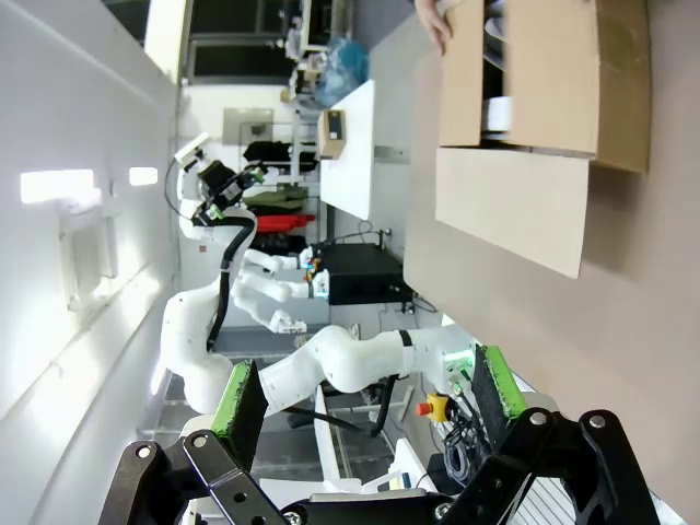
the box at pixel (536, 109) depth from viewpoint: 0.39 m.
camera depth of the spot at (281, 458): 3.48 m.
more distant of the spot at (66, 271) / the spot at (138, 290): The spot at (138, 290).
